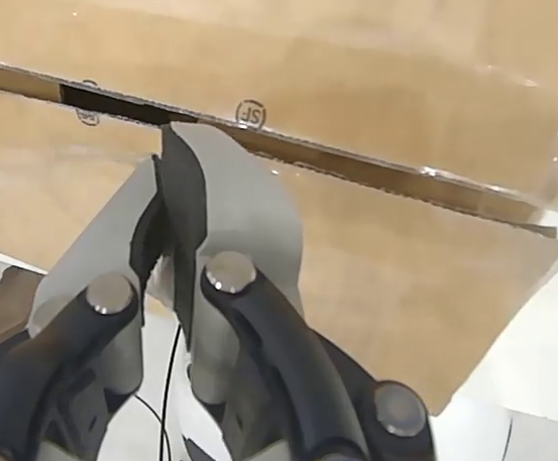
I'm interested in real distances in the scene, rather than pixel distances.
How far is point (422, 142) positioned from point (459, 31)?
3.2 centimetres

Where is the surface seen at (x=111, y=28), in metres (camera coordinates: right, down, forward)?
(-0.057, -0.066, 0.154)

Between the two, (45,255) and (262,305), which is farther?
(45,255)

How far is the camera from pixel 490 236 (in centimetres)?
15.5

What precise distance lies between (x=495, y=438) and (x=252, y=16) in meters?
0.881

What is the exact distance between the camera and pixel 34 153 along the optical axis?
0.639 ft

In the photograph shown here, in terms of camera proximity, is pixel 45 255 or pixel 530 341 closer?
pixel 45 255

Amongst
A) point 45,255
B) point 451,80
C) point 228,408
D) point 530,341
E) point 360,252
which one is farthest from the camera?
point 530,341

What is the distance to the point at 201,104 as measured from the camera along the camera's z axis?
0.158 metres

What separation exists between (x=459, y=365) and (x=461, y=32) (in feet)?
0.403

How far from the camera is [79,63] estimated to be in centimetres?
16.4

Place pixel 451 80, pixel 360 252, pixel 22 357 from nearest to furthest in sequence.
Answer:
pixel 22 357 → pixel 451 80 → pixel 360 252

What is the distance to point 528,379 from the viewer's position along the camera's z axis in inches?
16.42

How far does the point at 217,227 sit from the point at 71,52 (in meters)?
0.116

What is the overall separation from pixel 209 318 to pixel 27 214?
0.180 meters

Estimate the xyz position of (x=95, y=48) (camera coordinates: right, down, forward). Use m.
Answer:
(-0.065, -0.061, 0.160)

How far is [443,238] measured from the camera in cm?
16.1

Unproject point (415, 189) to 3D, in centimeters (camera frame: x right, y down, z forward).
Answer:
(4.1, -1.1, 15.9)

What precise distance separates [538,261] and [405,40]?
0.244 ft

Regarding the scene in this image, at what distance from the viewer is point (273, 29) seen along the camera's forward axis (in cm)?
14.1

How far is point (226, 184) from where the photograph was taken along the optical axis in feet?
0.303

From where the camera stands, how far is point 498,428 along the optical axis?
85.6cm

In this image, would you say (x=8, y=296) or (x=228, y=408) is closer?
(x=228, y=408)
